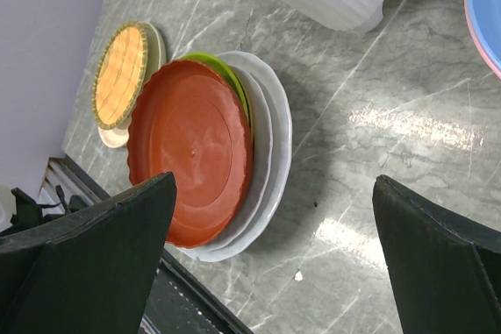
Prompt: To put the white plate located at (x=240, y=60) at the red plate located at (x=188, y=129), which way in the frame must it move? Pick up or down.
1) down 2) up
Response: 1

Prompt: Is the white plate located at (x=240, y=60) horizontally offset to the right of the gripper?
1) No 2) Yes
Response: 1

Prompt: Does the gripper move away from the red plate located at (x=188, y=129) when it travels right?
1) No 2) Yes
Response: 2

